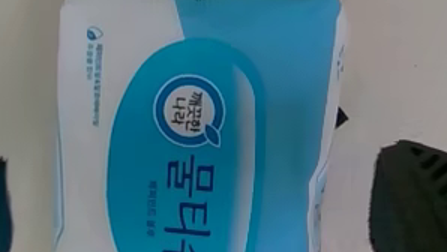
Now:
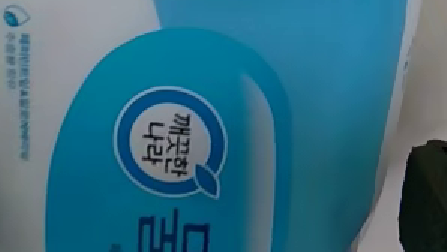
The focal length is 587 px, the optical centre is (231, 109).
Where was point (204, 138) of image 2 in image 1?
[210, 107]
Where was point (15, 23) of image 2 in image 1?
[93, 37]
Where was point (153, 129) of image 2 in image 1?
[178, 102]
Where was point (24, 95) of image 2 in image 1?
[97, 83]
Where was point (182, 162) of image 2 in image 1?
[196, 123]
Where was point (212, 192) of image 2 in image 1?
[215, 143]
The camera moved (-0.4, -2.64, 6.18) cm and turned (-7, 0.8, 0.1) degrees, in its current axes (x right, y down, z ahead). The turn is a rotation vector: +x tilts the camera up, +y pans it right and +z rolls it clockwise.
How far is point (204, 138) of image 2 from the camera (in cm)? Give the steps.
Same point in image 1: (210, 107)
Lens distortion: small
With the camera's turn undone = (210, 107) rotated by (7, -0.8, -0.1) degrees = (202, 35)
Shift in y = 35 − 138 = -103 px
Pixels from centre = 35 − 109 = -74 px
Depth = (focal length × move down − pixels from centre × move ahead) ÷ shift = (587 × (-2.64) − (-74) × 6.18) ÷ (-103) = (-1549.68 − (-457.32)) ÷ (-103) = -1092.36 ÷ (-103) = 10.6 cm
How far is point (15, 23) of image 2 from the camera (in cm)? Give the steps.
Same point in image 1: (93, 37)
Lens distortion: small
With the camera's turn undone = (93, 37) rotated by (7, -0.8, -0.1) degrees = (81, -37)
Shift in x = 81 − 15 = 66 px
Pixels from centre = 81 − 231 = -150 px
Depth = (focal length × move right − pixels from centre × move ahead) ÷ shift = (587 × (-0.4) − (-150) × 6.18) ÷ 66 = (-234.8 − (-927)) ÷ 66 = 692.2 ÷ 66 = 10.5 cm
